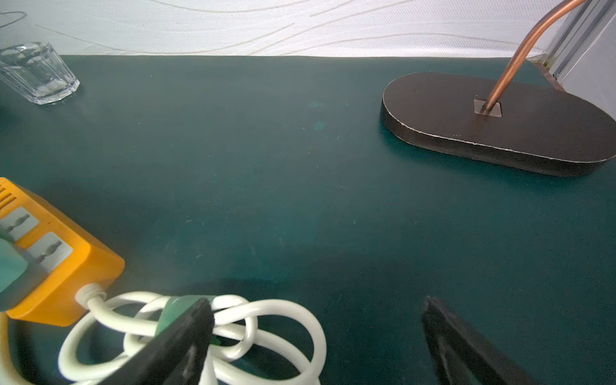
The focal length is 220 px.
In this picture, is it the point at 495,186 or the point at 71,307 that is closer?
the point at 71,307

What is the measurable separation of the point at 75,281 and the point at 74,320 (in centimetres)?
3.1

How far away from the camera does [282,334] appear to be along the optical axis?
0.146 metres

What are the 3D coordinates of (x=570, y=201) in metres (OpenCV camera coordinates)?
(0.228, 0.012, 0.192)

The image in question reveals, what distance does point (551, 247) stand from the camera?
170 mm

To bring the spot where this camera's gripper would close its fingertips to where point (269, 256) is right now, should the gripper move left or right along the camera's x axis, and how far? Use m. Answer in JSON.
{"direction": "left", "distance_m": 0.038}

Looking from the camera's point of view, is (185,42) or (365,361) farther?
(185,42)

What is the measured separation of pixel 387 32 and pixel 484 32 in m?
0.145

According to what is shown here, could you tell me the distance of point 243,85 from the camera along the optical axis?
1.101 feet

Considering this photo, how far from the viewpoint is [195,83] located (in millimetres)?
348

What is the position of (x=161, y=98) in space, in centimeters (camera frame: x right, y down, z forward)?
(-23.1, -12.6, 32.6)

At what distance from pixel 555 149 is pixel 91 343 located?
41.2 cm

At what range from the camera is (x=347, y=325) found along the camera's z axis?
0.147 m

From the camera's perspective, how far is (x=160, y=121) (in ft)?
0.962

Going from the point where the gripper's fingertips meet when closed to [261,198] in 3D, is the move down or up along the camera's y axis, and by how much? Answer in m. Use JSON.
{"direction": "up", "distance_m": 0.041}

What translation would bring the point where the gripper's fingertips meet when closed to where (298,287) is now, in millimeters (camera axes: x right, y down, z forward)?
(-12, 19, 67)

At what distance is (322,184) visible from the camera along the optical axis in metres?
0.216

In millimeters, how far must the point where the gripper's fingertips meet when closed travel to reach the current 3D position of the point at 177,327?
55

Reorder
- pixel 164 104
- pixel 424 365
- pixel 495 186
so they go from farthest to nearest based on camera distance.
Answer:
pixel 164 104 → pixel 495 186 → pixel 424 365

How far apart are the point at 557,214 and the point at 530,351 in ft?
0.386

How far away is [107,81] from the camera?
0.364m

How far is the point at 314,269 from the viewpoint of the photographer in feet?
0.557

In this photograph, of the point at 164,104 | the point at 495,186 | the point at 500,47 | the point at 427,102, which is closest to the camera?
the point at 495,186

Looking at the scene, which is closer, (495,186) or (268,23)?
(495,186)

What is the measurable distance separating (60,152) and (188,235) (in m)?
0.228

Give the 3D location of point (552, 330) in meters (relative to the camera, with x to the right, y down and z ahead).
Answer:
(0.154, 0.086, 0.140)

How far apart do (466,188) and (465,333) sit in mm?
169
